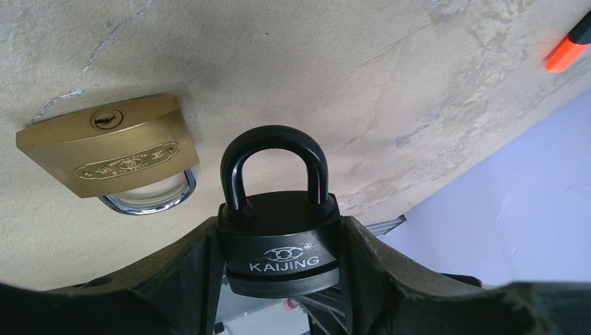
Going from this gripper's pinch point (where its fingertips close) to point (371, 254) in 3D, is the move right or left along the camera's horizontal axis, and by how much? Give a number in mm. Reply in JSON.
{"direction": "right", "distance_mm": 30}

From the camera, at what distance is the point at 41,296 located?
1.63 inches

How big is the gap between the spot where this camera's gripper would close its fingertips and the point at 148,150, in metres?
0.077

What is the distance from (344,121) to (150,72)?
150 mm

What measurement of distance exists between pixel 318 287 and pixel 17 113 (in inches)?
5.76

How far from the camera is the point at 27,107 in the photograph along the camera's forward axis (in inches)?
4.87

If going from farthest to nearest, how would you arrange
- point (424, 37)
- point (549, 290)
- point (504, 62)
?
1. point (504, 62)
2. point (424, 37)
3. point (549, 290)

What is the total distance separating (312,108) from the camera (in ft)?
0.685

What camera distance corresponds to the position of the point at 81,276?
27.7 centimetres

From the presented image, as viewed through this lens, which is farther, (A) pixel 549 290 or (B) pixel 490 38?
(B) pixel 490 38

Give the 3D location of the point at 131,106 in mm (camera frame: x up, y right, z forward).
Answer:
(30, -78, 138)

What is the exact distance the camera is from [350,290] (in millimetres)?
115

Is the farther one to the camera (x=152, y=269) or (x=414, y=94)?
(x=414, y=94)

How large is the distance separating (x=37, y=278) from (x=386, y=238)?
697 mm

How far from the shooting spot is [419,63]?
217 mm

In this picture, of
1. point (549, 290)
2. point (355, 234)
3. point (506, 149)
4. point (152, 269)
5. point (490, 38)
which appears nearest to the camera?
point (549, 290)

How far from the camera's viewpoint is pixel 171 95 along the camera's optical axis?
0.149m

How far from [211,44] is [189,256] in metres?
0.094

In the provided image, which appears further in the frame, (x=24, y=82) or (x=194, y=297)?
(x=24, y=82)

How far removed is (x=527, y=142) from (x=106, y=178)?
26.27 inches

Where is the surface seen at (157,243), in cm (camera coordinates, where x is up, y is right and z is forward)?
(-6.9, -13.6, 28.4)

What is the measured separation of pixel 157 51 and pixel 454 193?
0.671 m

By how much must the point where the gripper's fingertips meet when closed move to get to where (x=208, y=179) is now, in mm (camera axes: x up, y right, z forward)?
(18, -62, 79)

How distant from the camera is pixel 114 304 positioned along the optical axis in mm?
54

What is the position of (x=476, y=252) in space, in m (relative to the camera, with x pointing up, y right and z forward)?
(-0.173, 0.369, 0.622)

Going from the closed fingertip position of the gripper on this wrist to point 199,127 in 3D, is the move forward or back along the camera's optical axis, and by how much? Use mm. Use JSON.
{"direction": "forward", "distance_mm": 29}

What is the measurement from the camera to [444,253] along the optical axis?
670 mm
